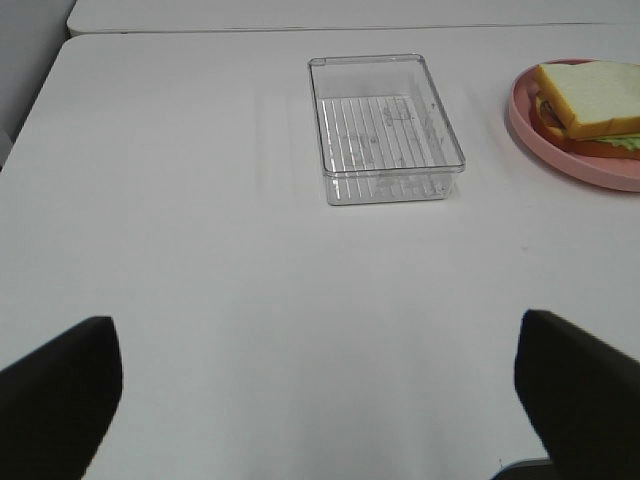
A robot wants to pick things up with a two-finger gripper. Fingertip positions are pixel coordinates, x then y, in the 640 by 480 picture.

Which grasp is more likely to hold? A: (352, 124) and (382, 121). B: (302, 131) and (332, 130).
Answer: B

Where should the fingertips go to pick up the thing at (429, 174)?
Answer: [[307, 141], [331, 139]]

